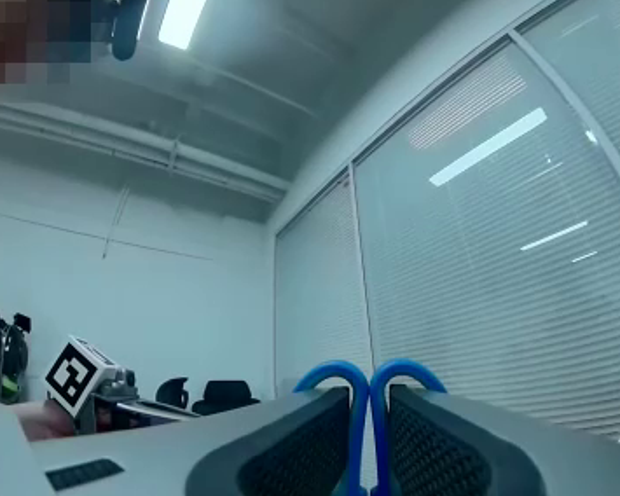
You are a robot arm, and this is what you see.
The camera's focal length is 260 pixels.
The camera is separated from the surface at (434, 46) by 1.17 meters.
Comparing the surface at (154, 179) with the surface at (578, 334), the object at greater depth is the surface at (154, 179).
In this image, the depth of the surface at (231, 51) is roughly 2.01 meters.
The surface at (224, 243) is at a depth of 2.38 meters.
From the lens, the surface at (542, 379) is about 0.50 meters away.
